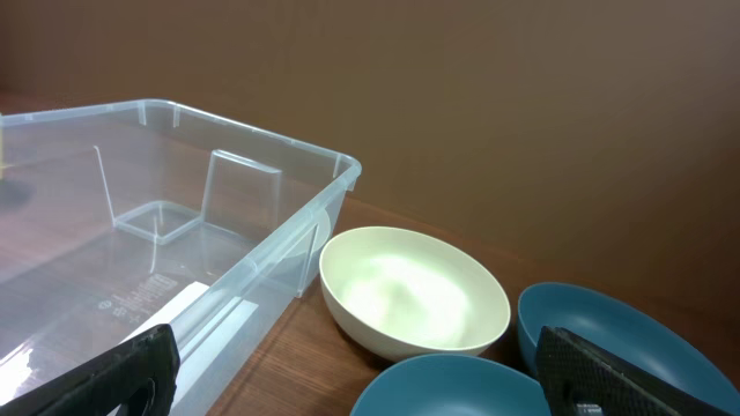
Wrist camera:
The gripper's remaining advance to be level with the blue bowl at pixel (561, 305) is 28.5 cm.
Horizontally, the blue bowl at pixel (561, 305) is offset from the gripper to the right.
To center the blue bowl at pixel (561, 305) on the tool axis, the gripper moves 23.0 cm to the right and 22.0 cm down.
